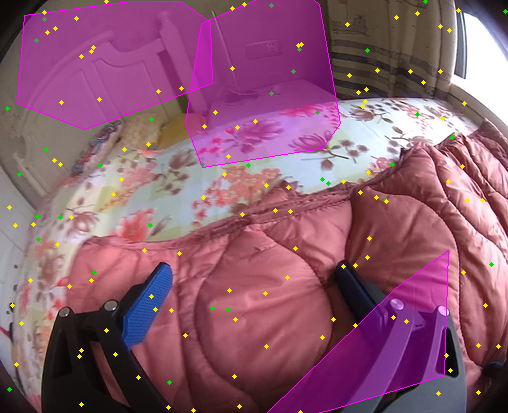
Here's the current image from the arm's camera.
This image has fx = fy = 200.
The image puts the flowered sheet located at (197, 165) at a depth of 26.1 cm.
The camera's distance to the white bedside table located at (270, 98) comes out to 70.7 cm.
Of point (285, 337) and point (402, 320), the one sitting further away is point (285, 337).
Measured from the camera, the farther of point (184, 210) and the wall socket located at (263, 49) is the wall socket located at (263, 49).
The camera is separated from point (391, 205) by 10.3 cm.
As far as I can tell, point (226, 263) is 10.8 cm from the camera.
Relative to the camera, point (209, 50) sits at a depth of 65.5 cm.
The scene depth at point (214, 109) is 77.9 cm.
